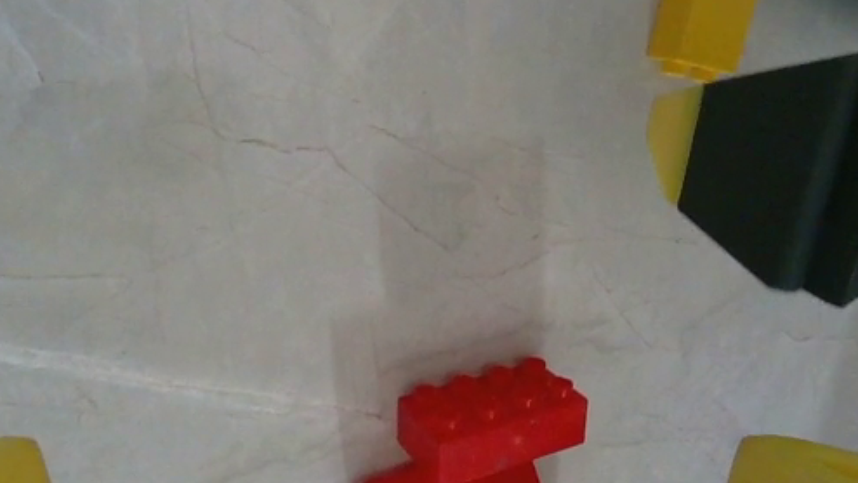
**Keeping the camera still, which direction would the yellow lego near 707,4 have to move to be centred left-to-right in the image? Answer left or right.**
left

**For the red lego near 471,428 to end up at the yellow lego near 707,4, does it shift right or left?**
right

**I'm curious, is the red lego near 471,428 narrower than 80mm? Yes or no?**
Yes

